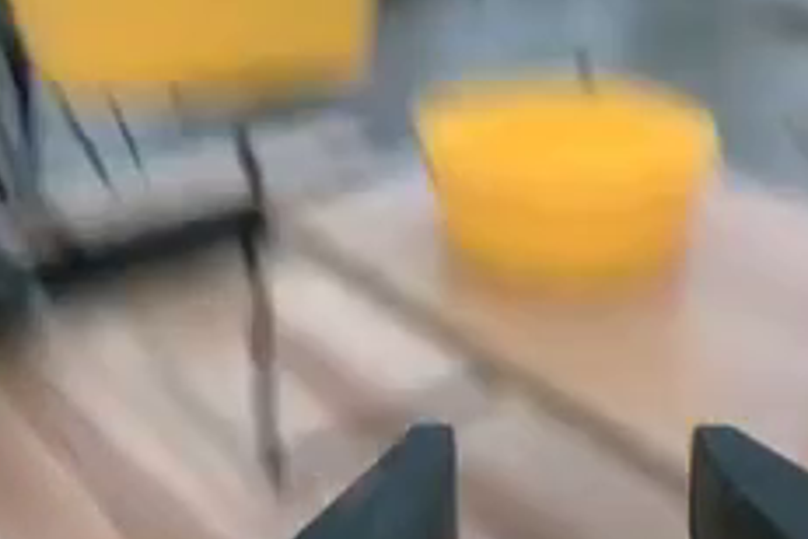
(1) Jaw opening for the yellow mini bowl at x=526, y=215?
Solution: Around 9.9 cm across.
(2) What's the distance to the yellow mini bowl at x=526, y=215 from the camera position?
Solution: I'd estimate 41.1 cm.
